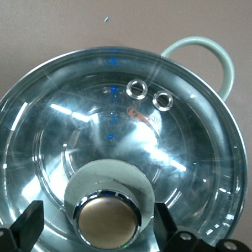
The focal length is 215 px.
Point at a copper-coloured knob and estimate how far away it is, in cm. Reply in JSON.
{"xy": [107, 217], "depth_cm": 13.3}
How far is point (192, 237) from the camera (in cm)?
10.7
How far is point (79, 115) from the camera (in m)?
0.214
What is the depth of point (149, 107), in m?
0.204
